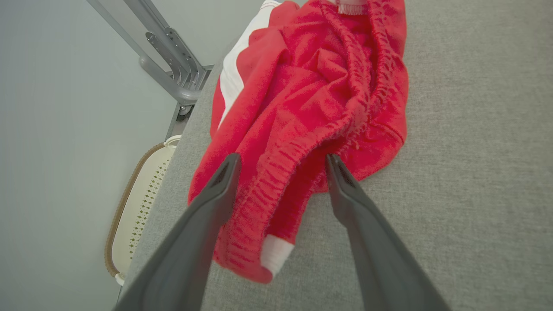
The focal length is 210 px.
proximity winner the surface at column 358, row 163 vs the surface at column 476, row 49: the surface at column 358, row 163
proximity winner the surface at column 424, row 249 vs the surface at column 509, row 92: the surface at column 424, row 249
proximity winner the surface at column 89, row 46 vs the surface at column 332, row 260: the surface at column 332, row 260
